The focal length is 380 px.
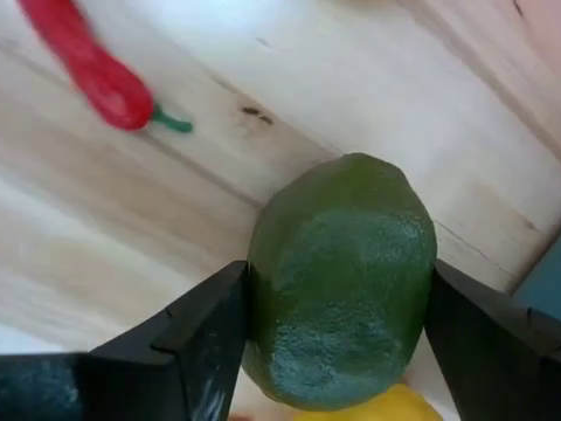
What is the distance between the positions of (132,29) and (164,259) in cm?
7.1

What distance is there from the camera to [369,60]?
122 mm

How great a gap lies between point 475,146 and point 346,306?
3.36 inches

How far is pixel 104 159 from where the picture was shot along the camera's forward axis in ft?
0.388

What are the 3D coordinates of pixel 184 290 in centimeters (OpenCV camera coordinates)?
(-3.4, 2.8, 13.6)

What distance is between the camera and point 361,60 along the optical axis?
0.121 meters

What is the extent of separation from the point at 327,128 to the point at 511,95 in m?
0.070

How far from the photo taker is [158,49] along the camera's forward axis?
111mm

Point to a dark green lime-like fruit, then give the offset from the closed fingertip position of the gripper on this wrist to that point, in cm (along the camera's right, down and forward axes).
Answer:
[340, 281], offset (-0.1, -0.2, -1.5)

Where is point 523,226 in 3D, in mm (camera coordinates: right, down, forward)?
(101, 7, 152)

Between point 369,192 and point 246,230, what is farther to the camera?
point 246,230

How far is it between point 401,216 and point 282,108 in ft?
0.174

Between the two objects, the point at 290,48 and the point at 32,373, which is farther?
the point at 290,48

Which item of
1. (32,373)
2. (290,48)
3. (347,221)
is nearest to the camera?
(32,373)

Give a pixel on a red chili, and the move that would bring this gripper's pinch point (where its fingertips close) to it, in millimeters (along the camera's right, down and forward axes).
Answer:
[95, 63], offset (-64, -57, -8)

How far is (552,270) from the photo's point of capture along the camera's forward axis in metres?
0.140

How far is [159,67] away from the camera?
113 mm

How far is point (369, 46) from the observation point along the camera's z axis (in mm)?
120

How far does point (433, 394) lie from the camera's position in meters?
0.173
